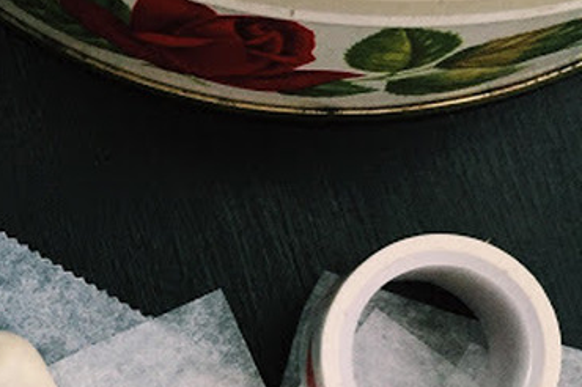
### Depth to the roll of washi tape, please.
approximately 381 mm

